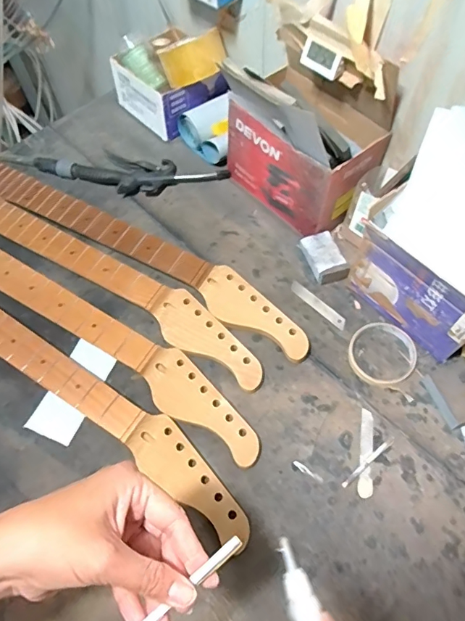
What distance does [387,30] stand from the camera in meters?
0.520

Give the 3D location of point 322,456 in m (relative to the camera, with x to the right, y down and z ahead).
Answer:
(0.108, 0.175, 0.544)

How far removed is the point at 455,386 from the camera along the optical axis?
553 millimetres

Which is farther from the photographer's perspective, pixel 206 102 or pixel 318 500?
pixel 206 102

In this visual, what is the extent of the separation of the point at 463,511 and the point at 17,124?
1332 millimetres

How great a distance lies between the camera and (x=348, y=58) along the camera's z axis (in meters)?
0.549

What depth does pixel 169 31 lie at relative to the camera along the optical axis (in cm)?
81.7

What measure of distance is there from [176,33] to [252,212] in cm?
37.4

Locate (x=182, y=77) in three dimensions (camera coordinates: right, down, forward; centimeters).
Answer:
(-8.0, -37.0, 72.4)

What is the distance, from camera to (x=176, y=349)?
0.608 m

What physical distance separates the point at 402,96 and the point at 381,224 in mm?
162

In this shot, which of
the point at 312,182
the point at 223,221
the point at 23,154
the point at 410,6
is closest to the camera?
the point at 410,6

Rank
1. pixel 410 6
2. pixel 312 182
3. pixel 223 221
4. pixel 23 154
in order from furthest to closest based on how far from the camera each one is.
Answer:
pixel 23 154, pixel 223 221, pixel 312 182, pixel 410 6

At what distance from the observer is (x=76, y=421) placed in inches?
22.54

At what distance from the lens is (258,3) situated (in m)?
0.654

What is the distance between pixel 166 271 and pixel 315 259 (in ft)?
0.695

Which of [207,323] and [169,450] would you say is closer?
[169,450]

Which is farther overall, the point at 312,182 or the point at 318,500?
the point at 312,182

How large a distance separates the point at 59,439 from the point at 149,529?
282 millimetres

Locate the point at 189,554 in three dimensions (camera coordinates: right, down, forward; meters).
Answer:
(-0.029, 0.162, 0.302)

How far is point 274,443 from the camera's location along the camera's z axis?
0.555 meters

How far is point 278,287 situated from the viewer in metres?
0.655

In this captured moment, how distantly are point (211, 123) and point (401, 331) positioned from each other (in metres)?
0.454
